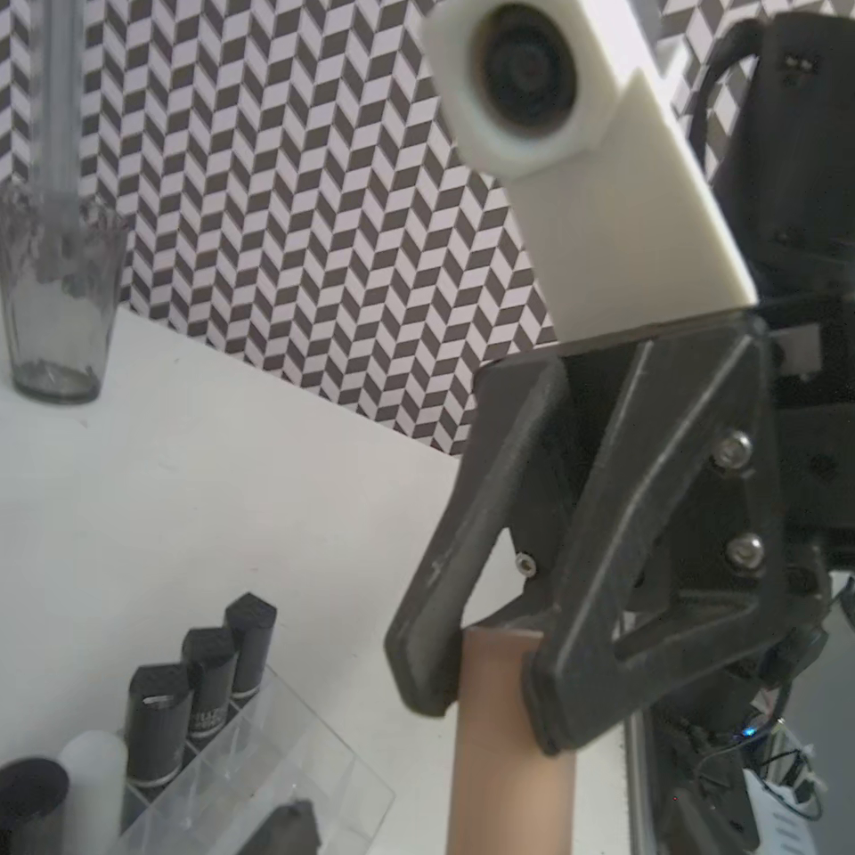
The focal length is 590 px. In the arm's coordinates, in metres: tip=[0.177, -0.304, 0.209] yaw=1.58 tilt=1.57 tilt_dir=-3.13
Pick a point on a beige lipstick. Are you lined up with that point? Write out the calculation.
Beige lipstick: pixel (505, 792)
Where the gripper would land, going straight down: (469, 818)
Gap right in the picture ~ 0.004 m
Gap up in the picture ~ 0.001 m
Picture right, in the arm's axes = (cos(yaw), sin(yaw)) = (cos(1.58), sin(1.58)) = (-0.009, 1.000)
Picture up, in the arm's axes = (-sin(yaw), cos(yaw)) = (-1.000, -0.009)
Move = gap right * picture right + gap up * picture up = 0.004 * (-0.009, 1.000) + 0.001 * (-1.000, -0.009) = (-0.001, 0.004) m
Target = tip + move = (0.177, -0.304) + (-0.001, 0.004) = (0.176, -0.300) m
Distance to move = sqrt((-0.001)**2 + 0.004**2) = 0.004 m
Lined up (within 0.02 m)? 0.004 < 0.02, so yes
